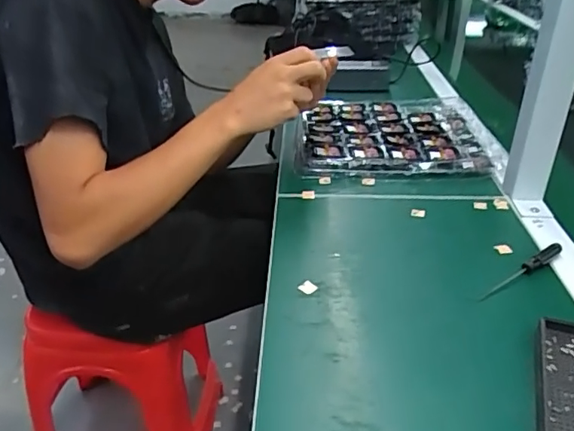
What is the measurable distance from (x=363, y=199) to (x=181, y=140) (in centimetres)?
24.3

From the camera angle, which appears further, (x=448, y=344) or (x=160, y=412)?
(x=160, y=412)

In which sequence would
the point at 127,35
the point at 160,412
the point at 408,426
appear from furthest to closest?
the point at 160,412 > the point at 127,35 > the point at 408,426

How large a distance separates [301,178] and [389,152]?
0.134m

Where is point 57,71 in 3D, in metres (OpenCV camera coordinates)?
(-0.261, -0.163, 0.607)

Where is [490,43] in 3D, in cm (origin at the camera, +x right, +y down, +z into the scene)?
(84.3, -71.4, 221.1)

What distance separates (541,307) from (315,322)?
0.720 feet

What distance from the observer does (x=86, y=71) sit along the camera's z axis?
0.597 meters

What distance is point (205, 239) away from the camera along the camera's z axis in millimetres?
887

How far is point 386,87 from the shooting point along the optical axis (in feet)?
3.732

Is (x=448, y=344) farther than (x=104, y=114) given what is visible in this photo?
No

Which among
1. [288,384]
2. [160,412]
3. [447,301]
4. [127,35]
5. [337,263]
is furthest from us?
[160,412]

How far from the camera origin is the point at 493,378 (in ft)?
1.399

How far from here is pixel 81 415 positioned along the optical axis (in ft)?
4.303

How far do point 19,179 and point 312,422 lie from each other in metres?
0.493

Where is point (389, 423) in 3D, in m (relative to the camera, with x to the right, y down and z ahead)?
(0.077, 0.155, 0.397)

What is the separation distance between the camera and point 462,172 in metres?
0.743

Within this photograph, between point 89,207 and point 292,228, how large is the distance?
0.246m

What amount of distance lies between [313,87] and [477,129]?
0.284 m

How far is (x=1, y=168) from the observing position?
68.8 cm

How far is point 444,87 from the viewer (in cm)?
116.9

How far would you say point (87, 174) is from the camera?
0.634m

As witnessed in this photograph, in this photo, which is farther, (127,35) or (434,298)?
(127,35)
